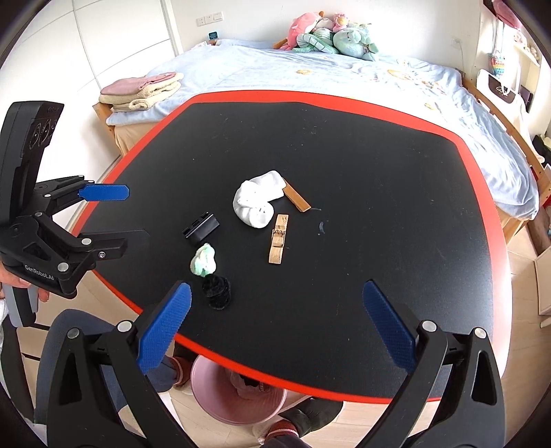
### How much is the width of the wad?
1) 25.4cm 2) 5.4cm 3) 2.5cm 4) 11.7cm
3)

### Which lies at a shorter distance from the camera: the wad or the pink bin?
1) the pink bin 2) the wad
2)

